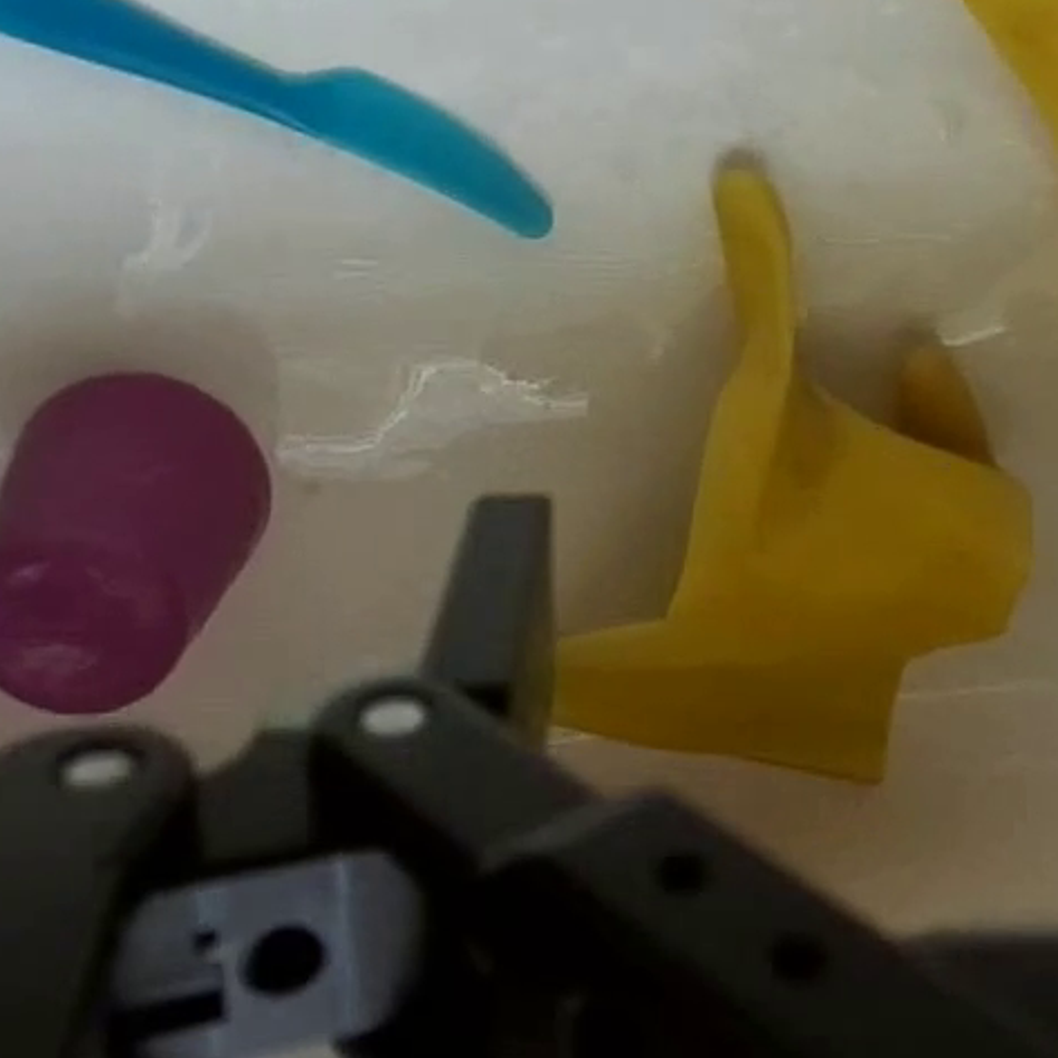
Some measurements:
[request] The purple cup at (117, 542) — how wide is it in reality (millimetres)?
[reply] roughly 65 mm
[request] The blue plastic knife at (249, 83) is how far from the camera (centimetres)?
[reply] roughly 45.0 cm
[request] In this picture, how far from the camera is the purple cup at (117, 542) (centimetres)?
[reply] roughly 42.2 cm
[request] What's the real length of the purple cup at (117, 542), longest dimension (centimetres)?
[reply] roughly 10.2 cm
